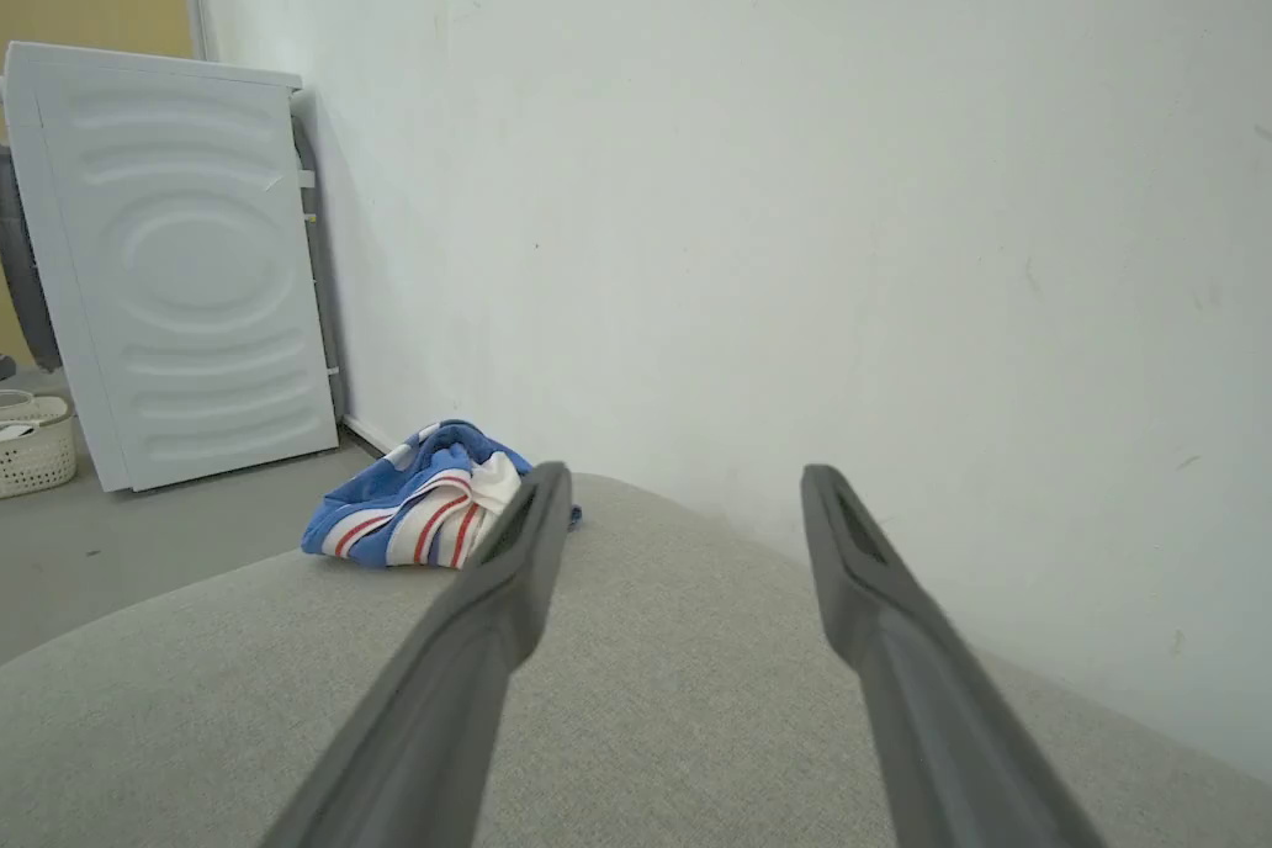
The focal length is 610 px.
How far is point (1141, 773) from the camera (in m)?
0.301
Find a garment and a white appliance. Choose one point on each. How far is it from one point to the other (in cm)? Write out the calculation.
Garment: at (420, 502), depth ~ 42.9 cm
White appliance: at (185, 270), depth ~ 129.6 cm
Gap across the image ~ 96.2 cm
Depth gap = 129.6 - 42.9 = 86.7 cm
Distance = sqrt(gap across the image**2 + depth gap**2) = sqrt(96.2**2 + 86.7**2) = 129.5 cm
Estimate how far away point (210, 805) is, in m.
0.257
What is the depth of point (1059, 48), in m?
0.391
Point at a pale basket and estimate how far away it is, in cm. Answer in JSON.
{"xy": [8, 448], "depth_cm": 134.2}
